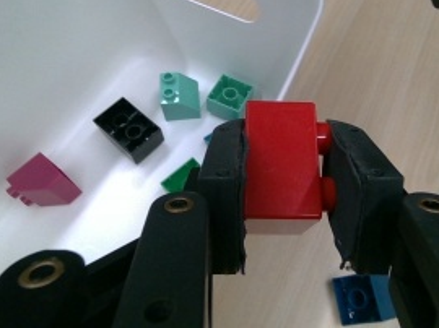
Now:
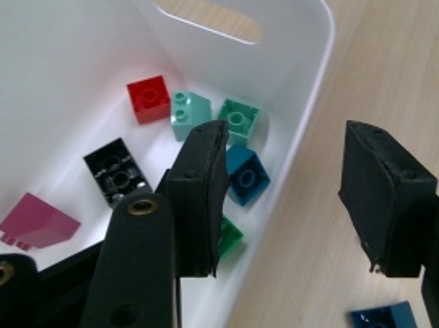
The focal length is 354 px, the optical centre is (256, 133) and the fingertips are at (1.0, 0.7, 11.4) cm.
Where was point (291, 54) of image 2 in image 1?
[283, 29]
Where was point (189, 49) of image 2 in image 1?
[190, 26]
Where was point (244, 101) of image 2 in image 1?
[239, 78]
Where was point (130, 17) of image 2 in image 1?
out of view
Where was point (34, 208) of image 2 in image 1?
[43, 169]
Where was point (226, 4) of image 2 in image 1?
out of view
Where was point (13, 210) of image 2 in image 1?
[24, 166]
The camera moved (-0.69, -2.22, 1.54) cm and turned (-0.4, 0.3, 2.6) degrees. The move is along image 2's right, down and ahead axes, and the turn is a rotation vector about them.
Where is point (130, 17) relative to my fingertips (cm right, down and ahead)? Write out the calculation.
Same point in image 1: out of view, so can't triangulate
Depth ≈ 27.1 cm
Right of the camera = (x - centre x) · depth / focal length = (130 - 256) · 27.1 / 354 = -9.6 cm
Down from the camera = (y - centre y) · depth / focal length = (17 - 133) · 27.1 / 354 = -8.9 cm
Offset = (right, down, depth) - fingertips = (-9.6, -8.9, 27.1) - (1.0, 0.7, 11.4) = (-10.6, -9.6, 15.7) cm
Between the fingers? no
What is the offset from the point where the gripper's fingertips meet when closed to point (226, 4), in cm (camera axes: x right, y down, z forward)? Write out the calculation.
Same point in image 1: out of view, so can't triangulate
Depth ≈ 22.7 cm
Right of the camera = (x - centre x) · depth / focal length = (226 - 256) · 22.7 / 354 = -1.9 cm
Down from the camera = (y - centre y) · depth / focal length = (4 - 133) · 22.7 / 354 = -8.3 cm
Offset = (right, down, depth) - fingertips = (-1.9, -8.3, 22.7) - (1.0, 0.7, 11.4) = (-2.9, -9.0, 11.3) cm
Between the fingers? no
